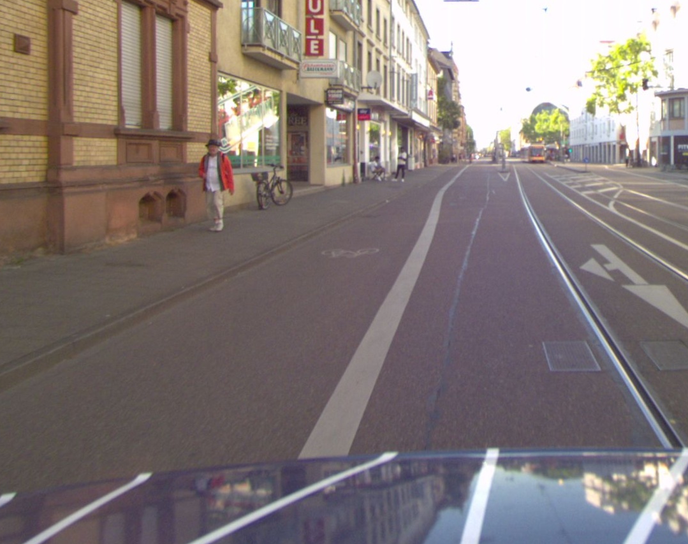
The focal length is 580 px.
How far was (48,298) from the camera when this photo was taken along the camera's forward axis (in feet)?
24.4

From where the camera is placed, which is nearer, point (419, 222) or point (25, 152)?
point (25, 152)

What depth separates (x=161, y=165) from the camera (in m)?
11.4

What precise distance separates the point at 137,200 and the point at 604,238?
8091 mm

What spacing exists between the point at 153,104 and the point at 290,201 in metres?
7.64

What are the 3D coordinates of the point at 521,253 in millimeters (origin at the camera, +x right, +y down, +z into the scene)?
(2940, -258, 9294)

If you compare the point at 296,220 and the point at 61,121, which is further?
the point at 296,220

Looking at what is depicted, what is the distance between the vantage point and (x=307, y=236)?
12082mm

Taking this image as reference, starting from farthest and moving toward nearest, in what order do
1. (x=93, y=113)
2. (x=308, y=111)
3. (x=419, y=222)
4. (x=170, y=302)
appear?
(x=308, y=111) > (x=419, y=222) > (x=93, y=113) > (x=170, y=302)

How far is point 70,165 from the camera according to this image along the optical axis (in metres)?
9.18

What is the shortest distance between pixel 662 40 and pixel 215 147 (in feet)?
187

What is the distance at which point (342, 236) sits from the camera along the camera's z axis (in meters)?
12.7

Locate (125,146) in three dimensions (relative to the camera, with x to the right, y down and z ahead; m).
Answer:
(-3.33, -2.08, 10.27)

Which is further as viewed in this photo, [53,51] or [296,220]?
[296,220]

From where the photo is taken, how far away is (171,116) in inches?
466

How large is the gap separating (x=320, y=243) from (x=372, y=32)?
20.8 metres

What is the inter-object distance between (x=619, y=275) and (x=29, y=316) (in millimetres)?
6585

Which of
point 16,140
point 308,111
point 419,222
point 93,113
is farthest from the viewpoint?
point 308,111

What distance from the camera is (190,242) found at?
11154 millimetres

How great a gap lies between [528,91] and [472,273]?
30.0m

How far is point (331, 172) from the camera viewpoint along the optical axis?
22874mm

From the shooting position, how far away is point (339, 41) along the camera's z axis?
23174 mm

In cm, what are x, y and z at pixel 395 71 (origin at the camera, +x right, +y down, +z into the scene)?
(341, -1310, 3712)
